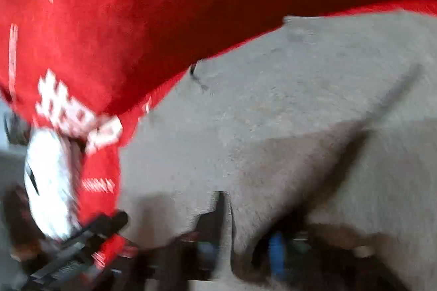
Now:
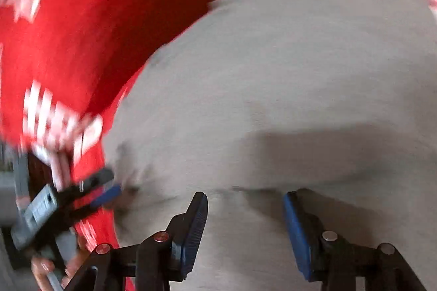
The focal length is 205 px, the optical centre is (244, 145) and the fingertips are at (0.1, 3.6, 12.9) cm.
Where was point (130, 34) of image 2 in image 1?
[169, 35]
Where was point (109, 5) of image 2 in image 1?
out of view
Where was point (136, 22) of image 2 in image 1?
[179, 22]
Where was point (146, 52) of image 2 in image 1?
[187, 60]
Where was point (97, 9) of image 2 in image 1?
out of view
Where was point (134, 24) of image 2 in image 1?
[175, 25]
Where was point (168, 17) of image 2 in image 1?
[223, 24]
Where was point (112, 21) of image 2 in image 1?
[146, 17]
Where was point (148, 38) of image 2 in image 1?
[193, 43]
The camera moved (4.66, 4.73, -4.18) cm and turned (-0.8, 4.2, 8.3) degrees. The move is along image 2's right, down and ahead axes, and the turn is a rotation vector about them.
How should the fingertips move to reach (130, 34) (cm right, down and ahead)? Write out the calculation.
In image 1: (169, 35)
Lens distortion: too large to triangulate
Depth ≈ 21.4 cm
Right of the camera ≈ -15.4 cm
Down from the camera ≈ -14.9 cm
Offset = (right, down, depth) − fingertips = (-15.4, -14.9, 21.4) − (0.1, 3.6, 12.9) = (-15.5, -18.5, 8.5) cm
Is that point where the fingertips would close? no
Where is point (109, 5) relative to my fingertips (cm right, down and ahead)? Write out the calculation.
In image 1: out of view, so can't triangulate
Depth ≈ 15.7 cm
Right of the camera ≈ -15.8 cm
Down from the camera ≈ -16.4 cm
Offset = (right, down, depth) − fingertips = (-15.8, -16.4, 15.7) − (0.1, 3.6, 12.9) = (-15.9, -20.0, 2.8) cm
Is that point where the fingertips would close? no
